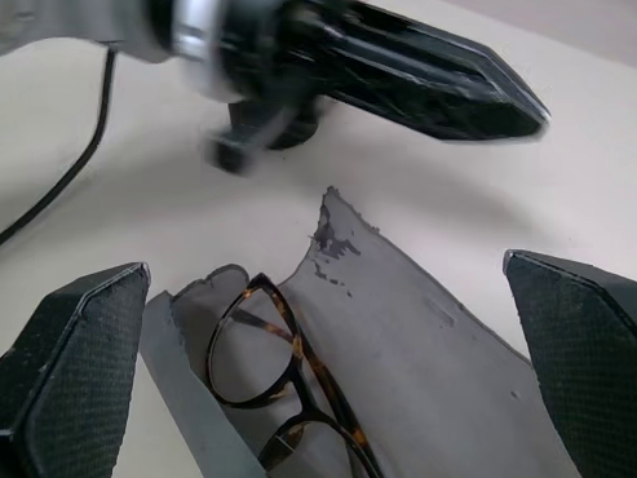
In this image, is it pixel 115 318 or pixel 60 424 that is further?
pixel 115 318

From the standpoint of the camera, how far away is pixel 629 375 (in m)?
0.070

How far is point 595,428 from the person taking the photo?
7.7 centimetres

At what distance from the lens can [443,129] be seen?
0.586 feet

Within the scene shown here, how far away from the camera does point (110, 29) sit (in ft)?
0.625

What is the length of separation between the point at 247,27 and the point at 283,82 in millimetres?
22

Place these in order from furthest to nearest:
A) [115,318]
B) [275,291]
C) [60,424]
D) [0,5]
[275,291] > [0,5] > [115,318] > [60,424]

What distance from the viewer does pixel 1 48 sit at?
0.187 m

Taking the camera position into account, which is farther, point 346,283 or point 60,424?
point 346,283

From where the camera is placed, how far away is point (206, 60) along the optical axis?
175 millimetres

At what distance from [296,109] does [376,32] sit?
0.121 feet

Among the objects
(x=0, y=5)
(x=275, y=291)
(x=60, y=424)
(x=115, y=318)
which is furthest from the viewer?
(x=275, y=291)

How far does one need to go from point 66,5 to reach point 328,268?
0.523ft

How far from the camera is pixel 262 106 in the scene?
176 mm

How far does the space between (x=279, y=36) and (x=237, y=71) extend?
19mm

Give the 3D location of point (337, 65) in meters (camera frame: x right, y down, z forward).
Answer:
(0.006, -0.059, 0.175)

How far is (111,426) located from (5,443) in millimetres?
24

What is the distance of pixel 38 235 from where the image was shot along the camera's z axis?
276 millimetres

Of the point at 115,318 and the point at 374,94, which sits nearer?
the point at 115,318

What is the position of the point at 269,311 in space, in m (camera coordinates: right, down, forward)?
(-0.023, 0.034, 0.237)

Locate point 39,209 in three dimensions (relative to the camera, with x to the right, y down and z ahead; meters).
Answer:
(-0.165, -0.017, 0.287)

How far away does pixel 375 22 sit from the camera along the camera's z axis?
0.177 m
